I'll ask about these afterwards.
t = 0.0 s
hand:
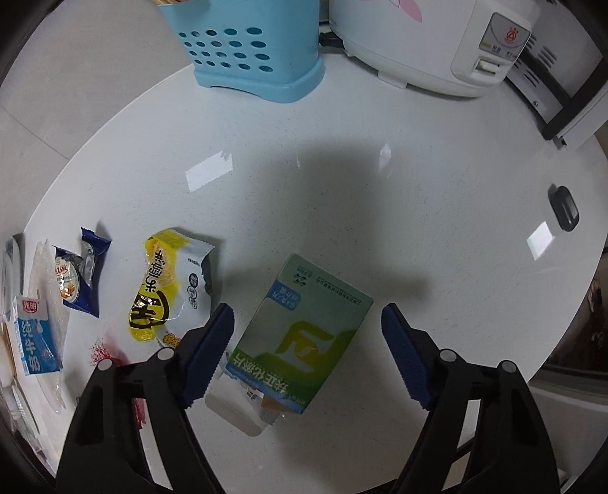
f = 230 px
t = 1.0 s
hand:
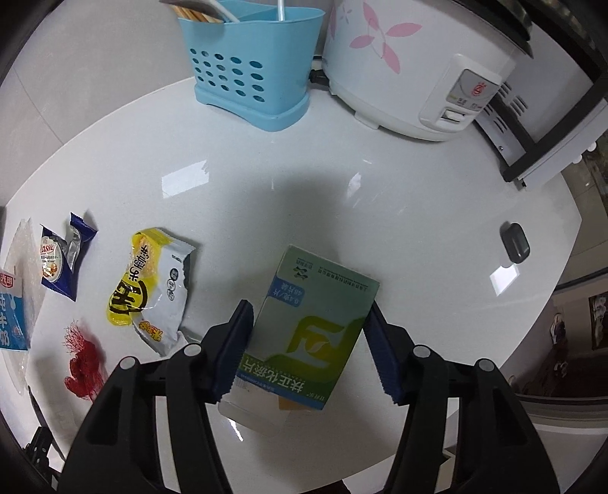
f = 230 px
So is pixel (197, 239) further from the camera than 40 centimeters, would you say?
No
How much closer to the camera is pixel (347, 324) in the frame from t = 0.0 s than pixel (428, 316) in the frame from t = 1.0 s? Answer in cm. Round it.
9 centimeters
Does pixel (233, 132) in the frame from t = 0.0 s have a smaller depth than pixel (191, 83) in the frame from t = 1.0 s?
Yes
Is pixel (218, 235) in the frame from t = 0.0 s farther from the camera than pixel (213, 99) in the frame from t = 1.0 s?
No
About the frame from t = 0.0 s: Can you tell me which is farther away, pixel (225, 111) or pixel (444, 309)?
Pixel (225, 111)
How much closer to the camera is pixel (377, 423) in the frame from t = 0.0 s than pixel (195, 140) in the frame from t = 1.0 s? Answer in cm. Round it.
9 centimeters
